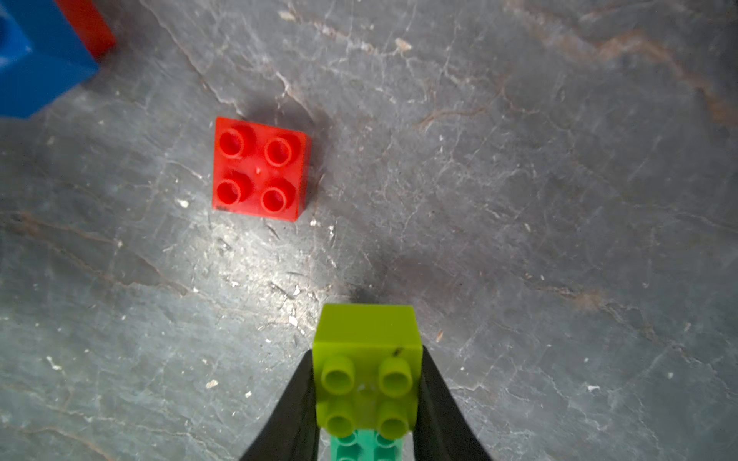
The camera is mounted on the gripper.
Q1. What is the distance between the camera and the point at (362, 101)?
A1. 11.0 centimetres

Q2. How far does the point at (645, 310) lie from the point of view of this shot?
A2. 14.2 centimetres

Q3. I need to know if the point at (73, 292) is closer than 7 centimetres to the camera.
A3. No

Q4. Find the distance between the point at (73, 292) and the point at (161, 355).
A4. 4.7 centimetres

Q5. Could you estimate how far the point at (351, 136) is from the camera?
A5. 11.2 centimetres

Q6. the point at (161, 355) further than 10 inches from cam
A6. No

